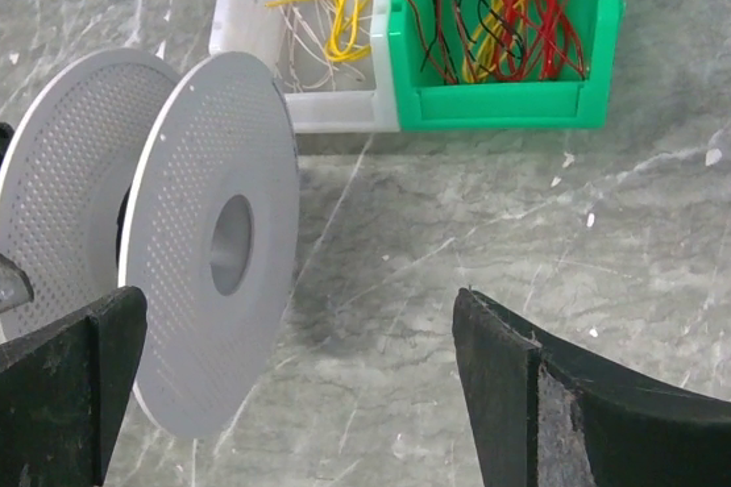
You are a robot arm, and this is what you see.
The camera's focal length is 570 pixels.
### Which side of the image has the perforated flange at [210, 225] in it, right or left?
left

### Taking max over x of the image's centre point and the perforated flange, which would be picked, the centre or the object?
the centre

